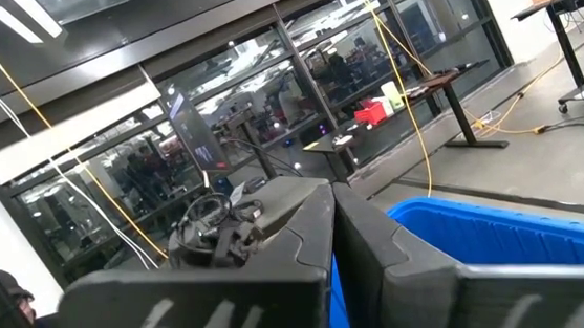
Input: To line the tool tip up with the large bright blue plastic bin located at (485, 235), do you move up or down in the image?
Output: down
Input: The gripper needs to line up with the large bright blue plastic bin located at (485, 235); what side-to-side move does that take (inches)? Number only. Positive means left.
Output: -9.1
Input: Tool tip moves 7.2in along its heading. Still short of the large bright blue plastic bin located at (485, 235) afterwards? Return a boolean.
Output: true
